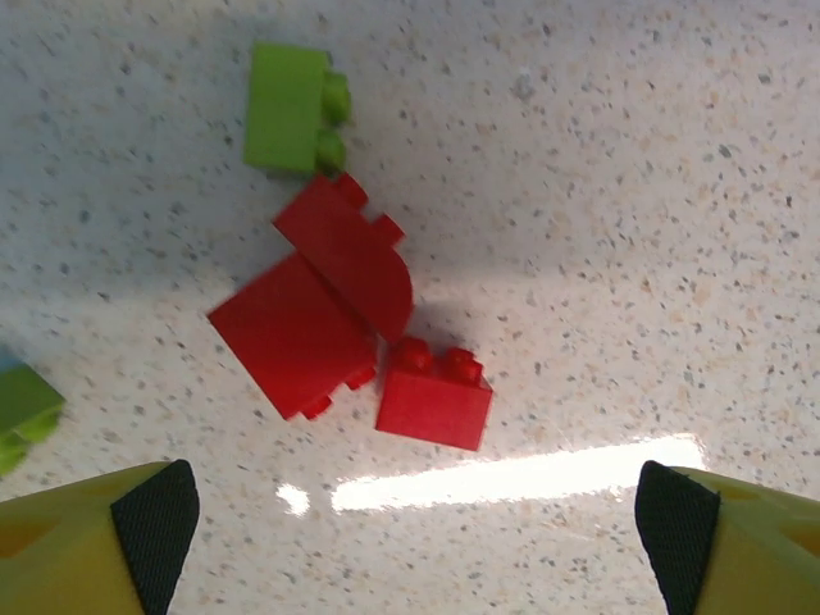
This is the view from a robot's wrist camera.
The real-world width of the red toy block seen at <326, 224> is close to 25 mm.
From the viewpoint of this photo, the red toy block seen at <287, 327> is 139 mm away.
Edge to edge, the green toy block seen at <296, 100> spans 28 mm.
